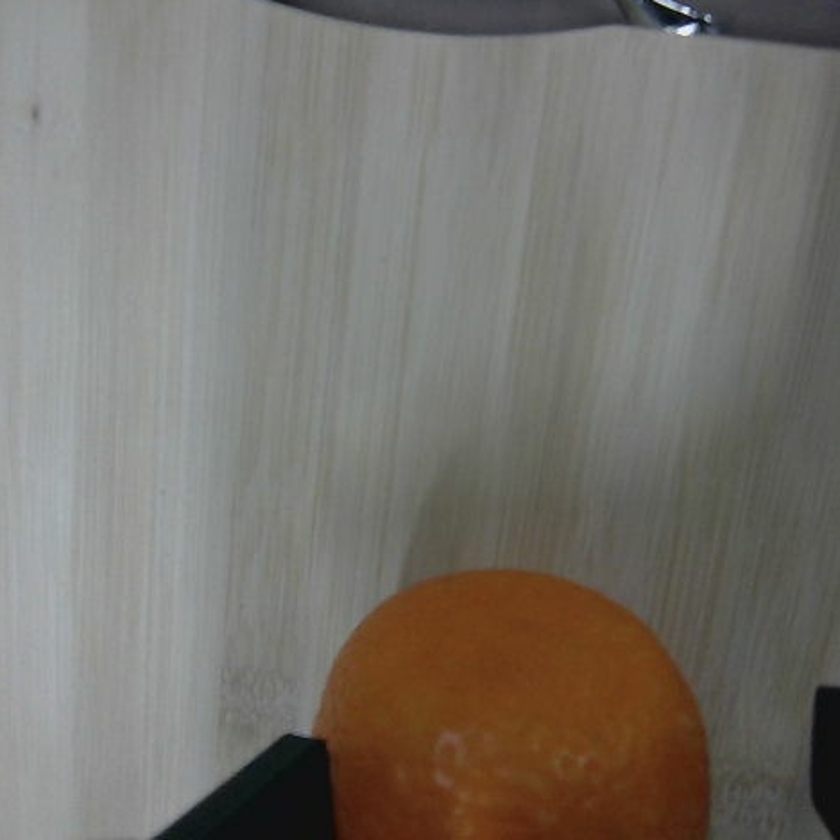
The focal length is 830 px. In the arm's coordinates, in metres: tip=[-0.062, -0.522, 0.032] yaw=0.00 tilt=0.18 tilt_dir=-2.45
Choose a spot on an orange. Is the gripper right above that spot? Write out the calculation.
Orange: pixel (520, 717)
Spot straight below the gripper: (558, 664)
Offset right in the image ≈ -0.002 m
Offset up in the image ≈ 0.023 m, ignoring height (the point only appears below the landing spot because of the viewpoint)
Image right, in the arm's axes = (cos(yaw), sin(yaw)) = (cos(0.00), sin(0.00)) = (1.000, 0.000)
Image up, in the arm's axes = (-sin(yaw), cos(yaw)) = (0.000, 1.000)
Move = offset right * image right + offset up * image up = -0.002 * (1.000, 0.000) + 0.023 * (0.000, 1.000) = (-0.002, 0.023) m
New position = tip + move = (-0.062, -0.522) + (-0.002, 0.023) = (-0.064, -0.499) m
Distance to move = sqrt((-0.002)^2 + 0.023^2) = 0.023 m
Lined up (within 0.02 m)? 0.023 >= 0.02, so no
